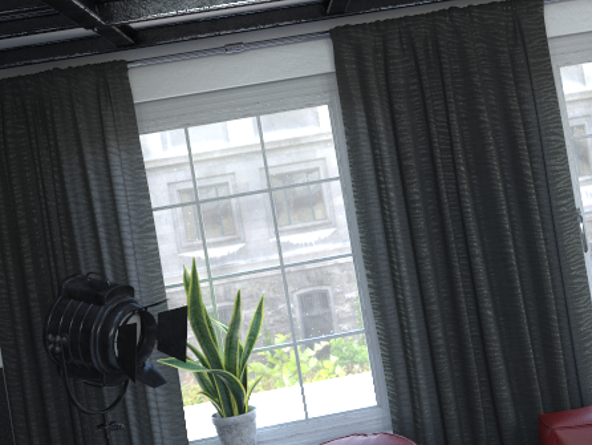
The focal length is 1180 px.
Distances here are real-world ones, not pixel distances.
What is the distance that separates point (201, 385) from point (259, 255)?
60 centimetres

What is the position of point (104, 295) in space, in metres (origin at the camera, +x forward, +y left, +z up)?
(4.29, 0.67, -0.25)

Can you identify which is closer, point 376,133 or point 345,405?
point 376,133

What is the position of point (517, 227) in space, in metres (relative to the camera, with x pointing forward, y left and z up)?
(5.03, -0.95, -0.03)

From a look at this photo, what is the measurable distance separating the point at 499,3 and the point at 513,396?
1.69 meters

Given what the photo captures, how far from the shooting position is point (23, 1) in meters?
3.59

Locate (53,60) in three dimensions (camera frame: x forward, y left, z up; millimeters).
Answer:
(5005, 1012, 682)

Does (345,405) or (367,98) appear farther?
(345,405)

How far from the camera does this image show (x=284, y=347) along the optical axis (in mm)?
5269

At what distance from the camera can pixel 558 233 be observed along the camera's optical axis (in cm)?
500

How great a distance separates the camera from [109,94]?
16.3 ft

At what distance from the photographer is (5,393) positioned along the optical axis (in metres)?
4.98

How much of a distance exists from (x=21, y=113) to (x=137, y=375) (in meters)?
1.32

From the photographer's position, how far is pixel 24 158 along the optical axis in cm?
499

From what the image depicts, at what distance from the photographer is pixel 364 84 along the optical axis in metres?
4.97

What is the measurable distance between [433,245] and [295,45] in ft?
3.43

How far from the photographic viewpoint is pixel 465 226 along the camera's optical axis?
500 cm

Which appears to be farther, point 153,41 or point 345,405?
point 345,405

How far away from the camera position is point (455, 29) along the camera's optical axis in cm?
498

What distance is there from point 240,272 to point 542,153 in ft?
4.65

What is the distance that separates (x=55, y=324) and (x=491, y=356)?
1825 mm
